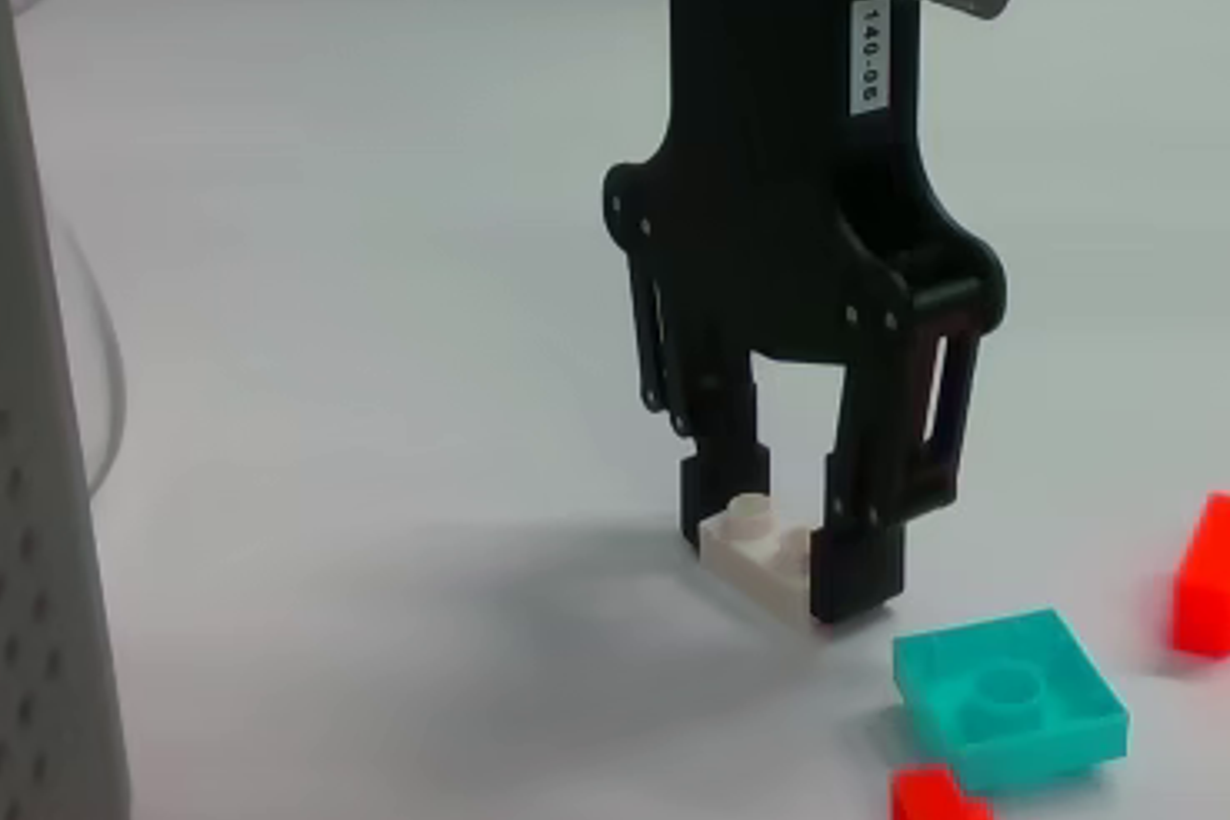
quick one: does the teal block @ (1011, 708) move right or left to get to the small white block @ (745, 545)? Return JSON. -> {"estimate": "left"}
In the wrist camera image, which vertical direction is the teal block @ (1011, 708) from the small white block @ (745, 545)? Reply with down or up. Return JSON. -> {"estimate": "down"}
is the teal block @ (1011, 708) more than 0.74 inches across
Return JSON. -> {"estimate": true}
